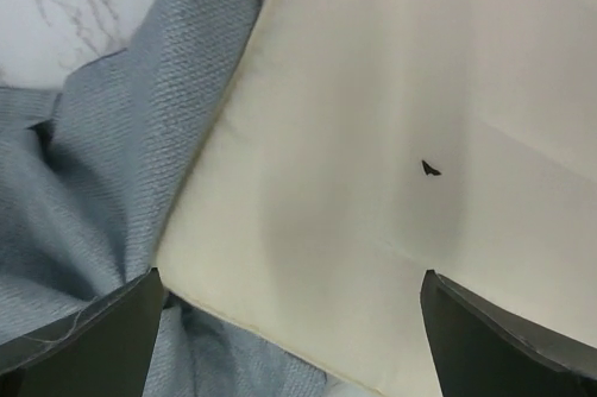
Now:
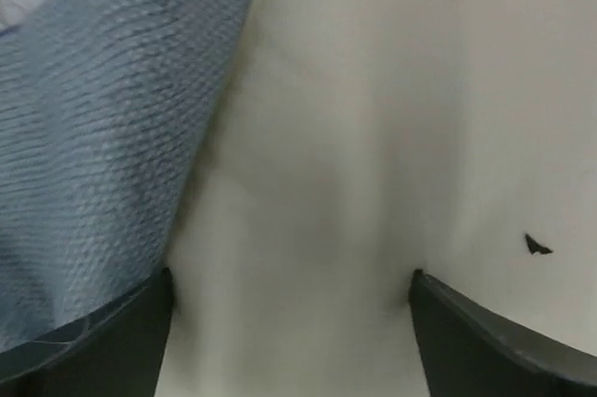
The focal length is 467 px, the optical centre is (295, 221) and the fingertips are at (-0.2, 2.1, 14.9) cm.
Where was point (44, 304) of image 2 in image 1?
[123, 222]
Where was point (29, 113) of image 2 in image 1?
[126, 97]
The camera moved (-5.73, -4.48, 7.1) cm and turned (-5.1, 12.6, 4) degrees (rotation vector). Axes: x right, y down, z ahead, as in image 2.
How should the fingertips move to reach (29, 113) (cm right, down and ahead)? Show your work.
Same point in image 1: (126, 97)
Lens distortion: small
Corrected for the turn = (126, 97) rotated by (5.1, -12.6, -4) degrees = (-21, 51)
Disparity in y = 51 − 113 = -62 px
Pixels from centre = 51 − 221 = -170 px
Depth = (focal length × move down − pixels from centre × move ahead) ÷ disparity = (467 × (-4.48) − (-170) × 7.1) ÷ (-62) = (-2092.16 − (-1207)) ÷ (-62) = -885.16 ÷ (-62) = 14.3 cm
Right of the camera = (x − centre x) × depth ÷ focal length = (29 − 295) × 14.3 ÷ 467 = -8.1 cm
Down from the camera = (y − centre y) × depth ÷ focal length = (113 − 221) × 14.3 ÷ 467 = -3.3 cm
Offset = (right, down, depth) − fingertips = (-8.1, -3.3, 14.3) − (-0.2, 2.1, 14.9) = (-7.9, -5.4, -0.6) cm
Between the fingers? no
